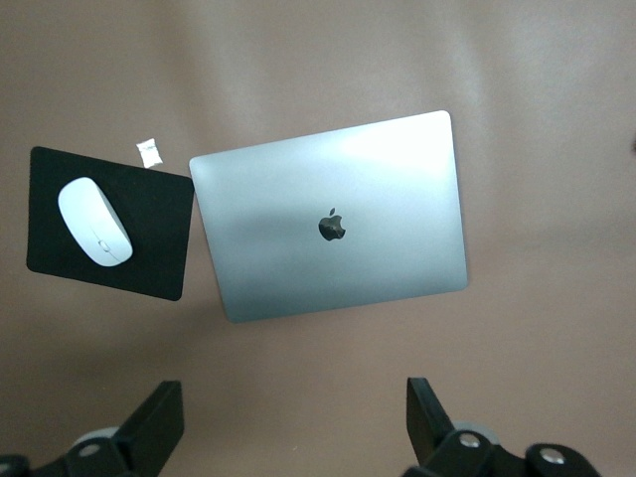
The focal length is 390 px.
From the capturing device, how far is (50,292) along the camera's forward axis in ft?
1.66

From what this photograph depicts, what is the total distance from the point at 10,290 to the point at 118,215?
0.19m

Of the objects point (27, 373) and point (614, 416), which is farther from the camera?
point (27, 373)

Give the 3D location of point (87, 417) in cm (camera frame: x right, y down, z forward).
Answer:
(-33.4, 25.1, 54.6)

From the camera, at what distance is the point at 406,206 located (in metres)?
0.45

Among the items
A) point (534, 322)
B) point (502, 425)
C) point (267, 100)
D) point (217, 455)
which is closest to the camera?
point (267, 100)

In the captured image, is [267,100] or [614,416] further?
[614,416]

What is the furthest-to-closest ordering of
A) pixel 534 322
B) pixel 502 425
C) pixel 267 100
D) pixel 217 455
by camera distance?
1. pixel 217 455
2. pixel 502 425
3. pixel 534 322
4. pixel 267 100

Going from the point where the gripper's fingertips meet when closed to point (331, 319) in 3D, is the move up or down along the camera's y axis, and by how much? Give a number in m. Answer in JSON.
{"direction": "down", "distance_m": 0.036}

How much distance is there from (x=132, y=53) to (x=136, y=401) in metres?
0.45

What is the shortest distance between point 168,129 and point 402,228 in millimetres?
299

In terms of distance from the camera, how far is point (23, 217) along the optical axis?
48.4 cm

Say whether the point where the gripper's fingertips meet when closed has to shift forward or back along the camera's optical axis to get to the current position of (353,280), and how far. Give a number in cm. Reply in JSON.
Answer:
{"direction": "forward", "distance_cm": 30.6}

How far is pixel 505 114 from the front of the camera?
425 mm

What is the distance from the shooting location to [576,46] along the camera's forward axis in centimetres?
40.5

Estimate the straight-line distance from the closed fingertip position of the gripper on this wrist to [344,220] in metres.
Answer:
0.31

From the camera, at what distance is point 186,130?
0.45 meters

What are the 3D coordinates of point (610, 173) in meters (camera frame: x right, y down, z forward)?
(0.327, -0.078, 0.431)

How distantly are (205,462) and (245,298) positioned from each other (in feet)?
0.87

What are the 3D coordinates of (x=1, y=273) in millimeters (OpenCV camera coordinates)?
(-422, 41, 504)

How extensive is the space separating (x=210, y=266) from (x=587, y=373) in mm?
498

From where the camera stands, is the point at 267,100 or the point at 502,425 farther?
the point at 502,425

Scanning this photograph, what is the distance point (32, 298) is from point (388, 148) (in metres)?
0.50

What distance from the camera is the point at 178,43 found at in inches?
16.85

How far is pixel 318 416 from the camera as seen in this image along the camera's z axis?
1.716 feet

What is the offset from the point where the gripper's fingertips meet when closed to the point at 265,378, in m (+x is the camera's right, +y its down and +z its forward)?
(-0.064, 0.119, 0.350)

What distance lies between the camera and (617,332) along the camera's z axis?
1.548 feet
